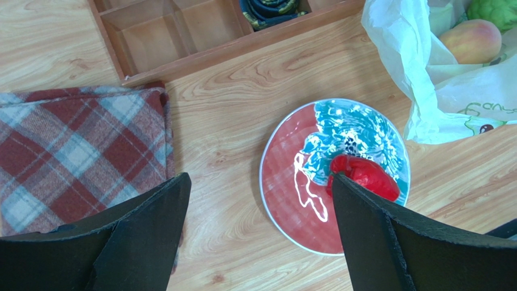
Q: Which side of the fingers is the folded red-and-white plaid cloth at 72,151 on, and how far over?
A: left 23.7 centimetres
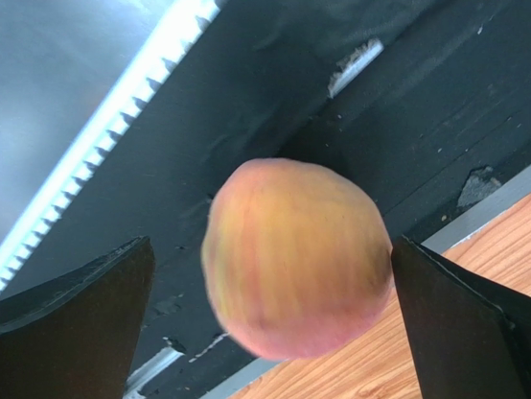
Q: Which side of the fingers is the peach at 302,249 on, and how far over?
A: right 1.0 centimetres
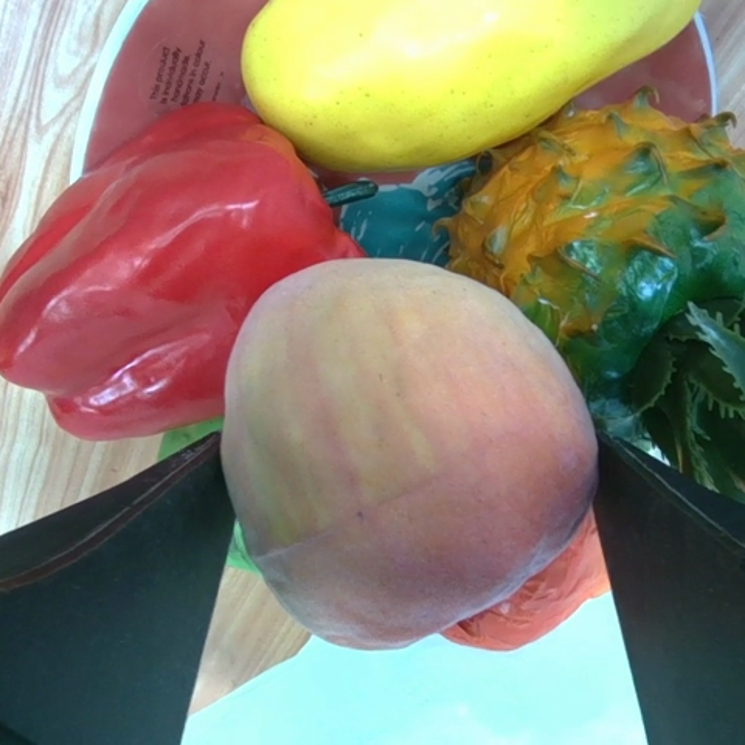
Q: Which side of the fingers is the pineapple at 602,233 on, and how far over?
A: right 4.2 centimetres
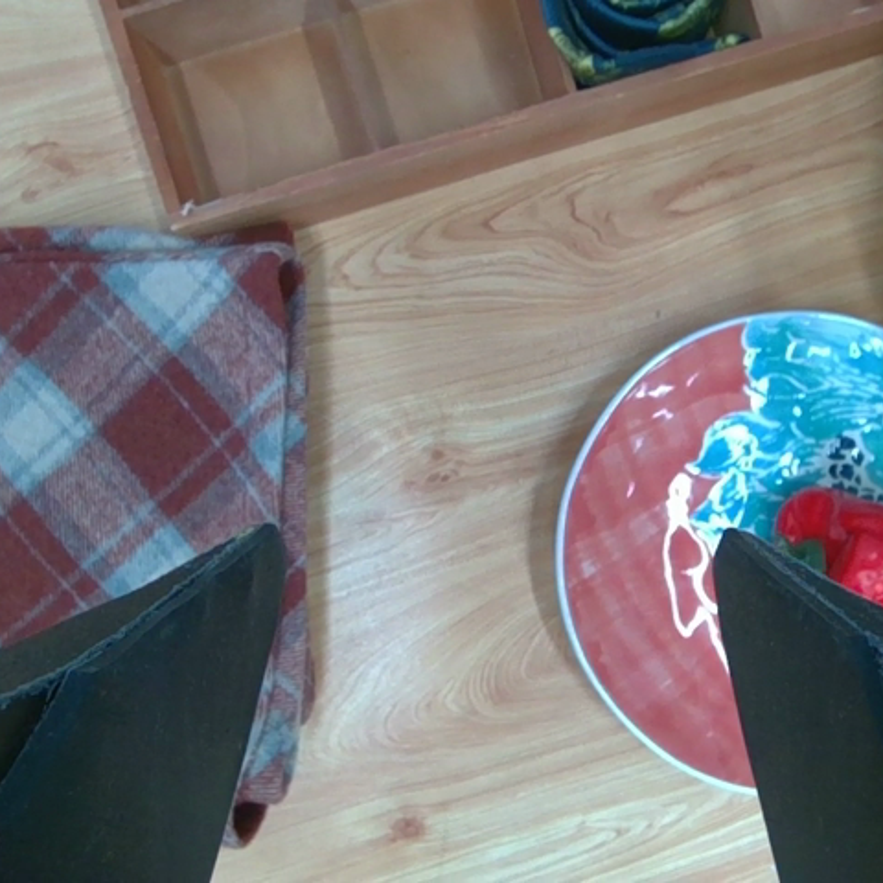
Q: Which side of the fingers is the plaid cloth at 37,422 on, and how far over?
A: left 19.8 centimetres
